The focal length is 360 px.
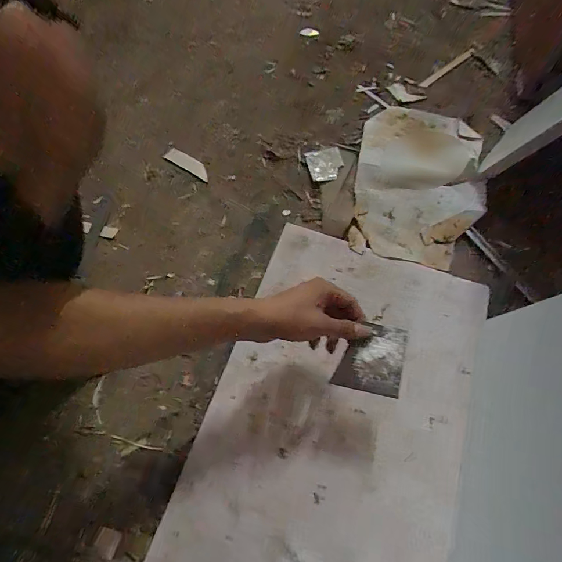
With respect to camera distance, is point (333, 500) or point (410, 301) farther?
point (410, 301)

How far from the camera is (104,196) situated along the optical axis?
23.58 inches

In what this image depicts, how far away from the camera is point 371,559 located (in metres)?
0.400

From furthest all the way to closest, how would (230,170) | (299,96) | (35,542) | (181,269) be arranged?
(299,96)
(230,170)
(181,269)
(35,542)

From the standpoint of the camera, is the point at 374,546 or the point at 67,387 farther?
the point at 67,387

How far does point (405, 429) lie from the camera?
45.2cm

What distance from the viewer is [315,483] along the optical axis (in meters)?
0.421

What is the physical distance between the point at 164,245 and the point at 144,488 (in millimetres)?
342

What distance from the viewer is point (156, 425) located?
46.2 centimetres

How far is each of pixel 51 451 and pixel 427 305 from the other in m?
0.523

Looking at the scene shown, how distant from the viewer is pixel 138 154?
2.045ft

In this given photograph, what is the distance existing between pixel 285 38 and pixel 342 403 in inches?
32.86

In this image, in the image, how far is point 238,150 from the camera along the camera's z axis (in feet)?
2.085

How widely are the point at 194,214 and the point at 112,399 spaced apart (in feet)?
1.029

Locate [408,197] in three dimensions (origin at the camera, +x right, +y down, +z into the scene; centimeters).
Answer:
(20.8, -13.6, 58.8)

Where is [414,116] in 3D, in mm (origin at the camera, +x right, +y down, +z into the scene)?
(249, -306, 672)

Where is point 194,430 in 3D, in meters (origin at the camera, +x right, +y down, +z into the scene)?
(-0.110, 0.190, 0.458)

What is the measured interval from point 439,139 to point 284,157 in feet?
0.946

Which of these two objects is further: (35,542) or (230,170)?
(230,170)

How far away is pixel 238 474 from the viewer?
432mm

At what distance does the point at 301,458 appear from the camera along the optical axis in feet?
1.417

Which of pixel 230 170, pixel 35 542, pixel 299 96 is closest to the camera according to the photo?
pixel 35 542

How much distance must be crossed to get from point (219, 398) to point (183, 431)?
0.193ft
